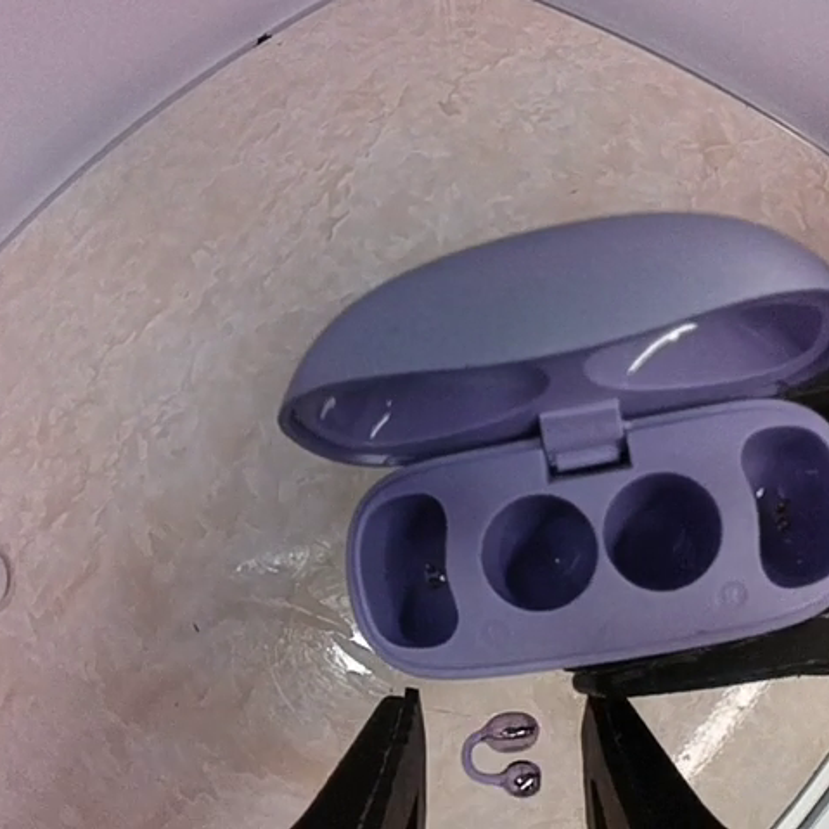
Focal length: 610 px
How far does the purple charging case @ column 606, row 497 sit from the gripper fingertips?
5.3 cm
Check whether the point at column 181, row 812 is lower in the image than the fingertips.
yes
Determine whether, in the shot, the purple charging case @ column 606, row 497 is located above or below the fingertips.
above
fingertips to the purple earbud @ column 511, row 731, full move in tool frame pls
right by 0.7 cm, then down by 17.0 cm, then forward by 11.5 cm
